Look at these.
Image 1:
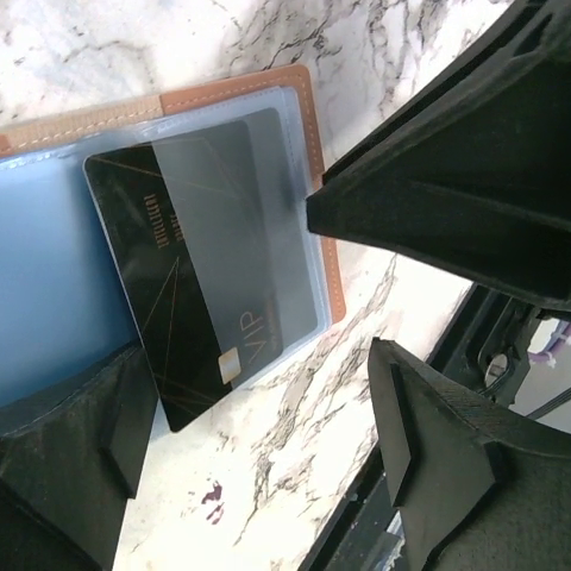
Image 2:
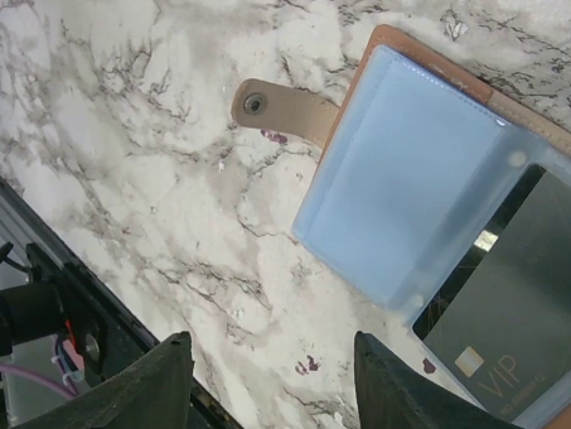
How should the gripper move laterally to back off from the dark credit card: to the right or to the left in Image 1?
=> right
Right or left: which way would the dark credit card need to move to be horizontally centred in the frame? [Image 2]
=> left
